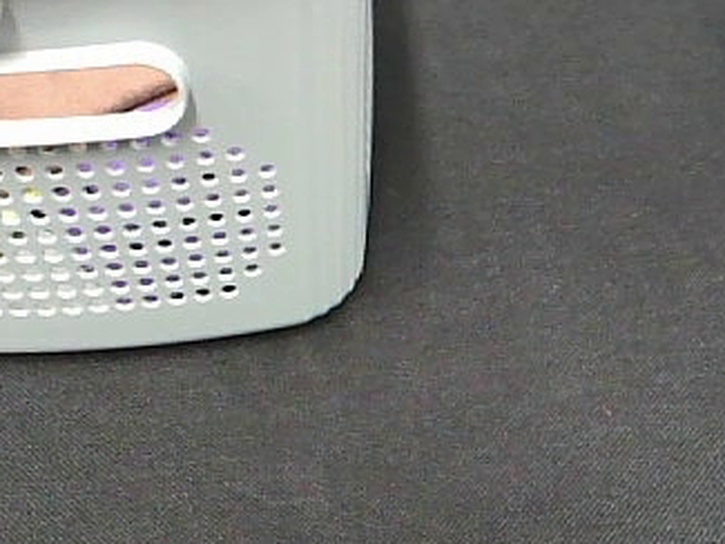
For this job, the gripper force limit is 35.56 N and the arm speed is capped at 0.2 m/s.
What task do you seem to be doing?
It isn't clear from this view, but it may involve the grey basket or what's inside it.
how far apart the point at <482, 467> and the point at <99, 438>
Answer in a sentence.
The distance from the point at <482, 467> to the point at <99, 438> is 146 millimetres.
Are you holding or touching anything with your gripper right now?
Nothing that can be seen
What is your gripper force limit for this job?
35.56 N
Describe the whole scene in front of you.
Part of a light grey plastic basket with rows of small holes and a white-rimmed handle opening sits at the upper left. Hints of purple, yellow and a brownish-pink colour show through its openings. The rest of the view is a plain dark grey surface that looks like woven fabric.
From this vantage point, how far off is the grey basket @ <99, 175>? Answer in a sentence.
The camera is separated from the grey basket @ <99, 175> by 366 millimetres.
